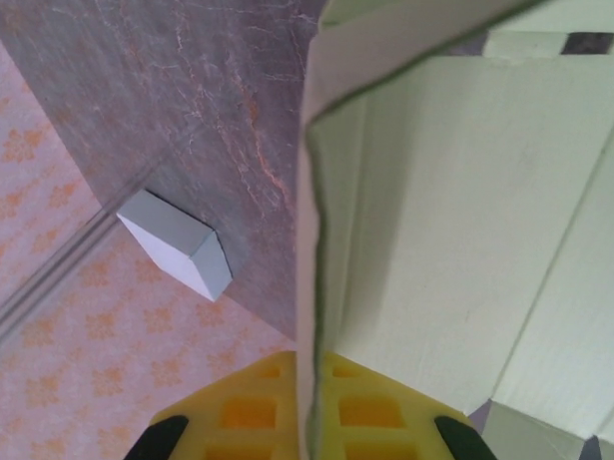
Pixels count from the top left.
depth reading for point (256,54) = 18.3 centimeters
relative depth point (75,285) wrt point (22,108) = 27.4 centimeters
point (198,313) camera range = 72.7 centimeters
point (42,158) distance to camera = 49.2 centimeters
